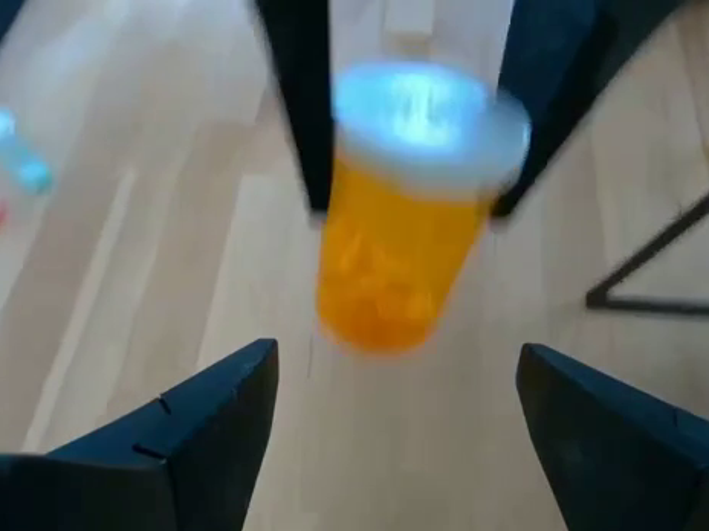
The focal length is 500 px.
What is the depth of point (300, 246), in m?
0.374
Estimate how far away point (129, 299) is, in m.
0.353
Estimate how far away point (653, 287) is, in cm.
36.2
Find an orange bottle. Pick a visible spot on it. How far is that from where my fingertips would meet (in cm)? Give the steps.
Where the fingertips would meet: at (401, 365), depth ≈ 11.0 cm
Orange bottle: at (431, 136), depth ≈ 10.2 cm
Ahead = object depth - fingertip depth = 10.2 - 11.0 = -0.8 cm
Right of the fingertips ≈ 0.6 cm
Down from the fingertips ≈ -4.9 cm
Total distance = √(ahead² + right² + down²) = √((-0.8)² + 0.6² + (-4.9)²) = 5.0 cm
